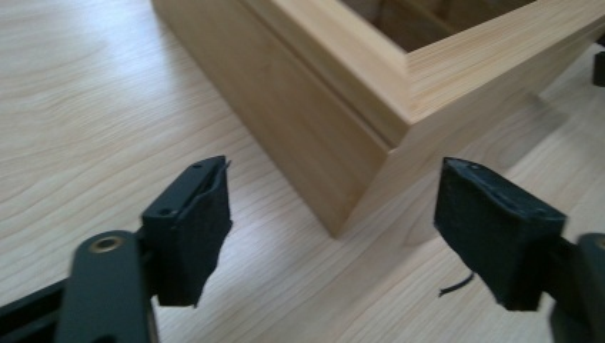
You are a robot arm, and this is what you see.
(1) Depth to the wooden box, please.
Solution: 10.3 cm
